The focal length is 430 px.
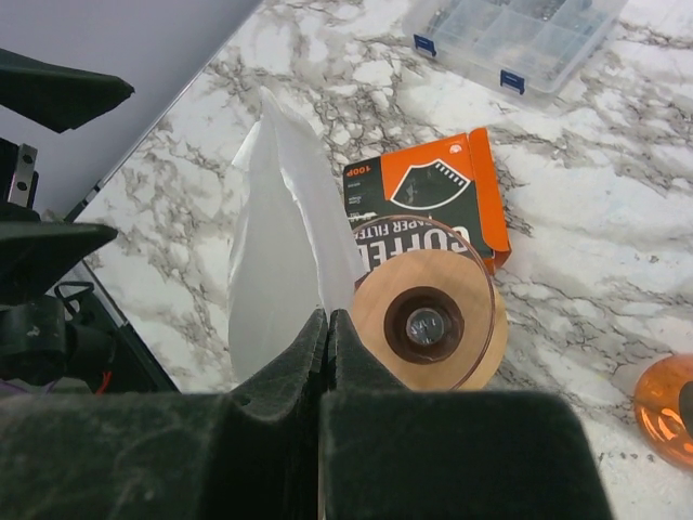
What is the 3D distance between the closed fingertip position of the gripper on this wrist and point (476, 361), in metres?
0.18

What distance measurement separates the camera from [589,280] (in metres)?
0.39

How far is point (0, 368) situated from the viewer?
42.1 centimetres

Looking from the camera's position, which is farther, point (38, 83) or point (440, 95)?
point (440, 95)

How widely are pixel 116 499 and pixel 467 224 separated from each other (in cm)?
38.1

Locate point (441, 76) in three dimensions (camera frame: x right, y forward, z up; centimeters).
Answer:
(11.1, 51.1, 22.6)

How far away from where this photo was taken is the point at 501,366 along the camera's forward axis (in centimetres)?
38.9

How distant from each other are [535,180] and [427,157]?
0.383 ft

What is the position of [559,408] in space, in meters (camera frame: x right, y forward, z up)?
(0.017, 0.034, -0.012)

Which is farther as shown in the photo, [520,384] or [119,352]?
[119,352]

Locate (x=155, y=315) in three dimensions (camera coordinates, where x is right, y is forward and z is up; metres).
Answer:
(-0.250, 0.543, -0.068)

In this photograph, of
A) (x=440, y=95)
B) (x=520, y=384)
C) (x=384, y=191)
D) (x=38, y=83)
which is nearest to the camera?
(x=38, y=83)

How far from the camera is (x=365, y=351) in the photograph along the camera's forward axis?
0.10 metres

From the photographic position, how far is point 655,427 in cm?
32.6

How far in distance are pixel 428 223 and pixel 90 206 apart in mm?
542

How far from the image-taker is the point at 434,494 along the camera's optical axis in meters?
0.03

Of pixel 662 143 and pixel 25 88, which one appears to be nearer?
pixel 25 88

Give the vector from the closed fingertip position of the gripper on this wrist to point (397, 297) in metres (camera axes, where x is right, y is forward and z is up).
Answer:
(0.043, 0.181, -0.007)

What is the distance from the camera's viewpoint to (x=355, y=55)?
0.57 m

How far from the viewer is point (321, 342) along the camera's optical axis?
0.361 feet

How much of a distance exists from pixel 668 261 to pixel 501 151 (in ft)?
0.62

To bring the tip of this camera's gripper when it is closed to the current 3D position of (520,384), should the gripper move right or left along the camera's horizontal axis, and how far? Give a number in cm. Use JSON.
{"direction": "right", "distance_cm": 15.9}

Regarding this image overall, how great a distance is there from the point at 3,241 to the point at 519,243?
39.8 centimetres

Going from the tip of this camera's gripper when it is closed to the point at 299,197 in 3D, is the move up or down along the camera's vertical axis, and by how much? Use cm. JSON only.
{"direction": "up", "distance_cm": 4.0}

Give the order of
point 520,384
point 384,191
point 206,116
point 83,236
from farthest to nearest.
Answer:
1. point 206,116
2. point 384,191
3. point 520,384
4. point 83,236

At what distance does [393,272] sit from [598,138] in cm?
26.9

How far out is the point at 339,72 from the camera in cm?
56.7
